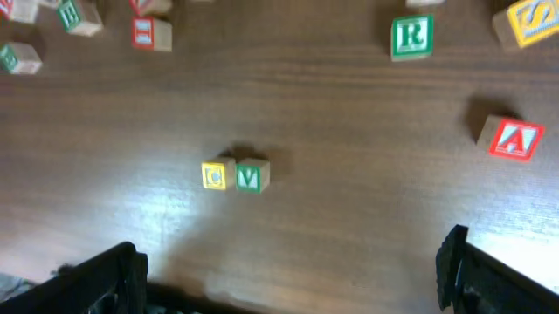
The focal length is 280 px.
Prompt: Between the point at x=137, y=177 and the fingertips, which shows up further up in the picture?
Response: the point at x=137, y=177

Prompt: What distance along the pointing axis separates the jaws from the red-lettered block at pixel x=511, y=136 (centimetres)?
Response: 14.4

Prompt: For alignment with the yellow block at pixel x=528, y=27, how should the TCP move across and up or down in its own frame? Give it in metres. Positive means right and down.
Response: +0.185, -0.072

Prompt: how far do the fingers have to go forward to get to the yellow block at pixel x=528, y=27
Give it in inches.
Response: 6.2

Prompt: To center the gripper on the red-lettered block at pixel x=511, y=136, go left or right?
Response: right

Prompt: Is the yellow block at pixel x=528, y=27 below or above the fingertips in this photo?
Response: above

